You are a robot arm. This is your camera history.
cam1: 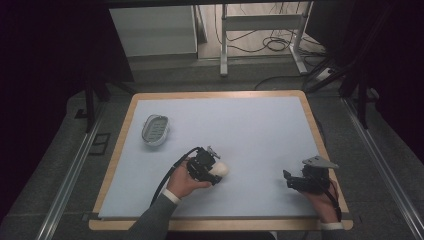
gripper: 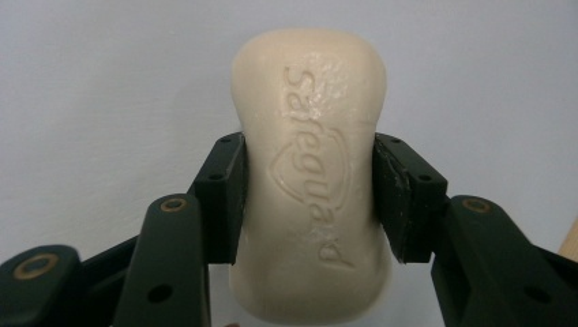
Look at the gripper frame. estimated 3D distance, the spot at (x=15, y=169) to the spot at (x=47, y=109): 2.7 centimeters
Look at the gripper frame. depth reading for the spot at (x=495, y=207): 7.3 centimeters
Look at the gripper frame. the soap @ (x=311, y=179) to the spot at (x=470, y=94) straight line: 10.9 centimeters
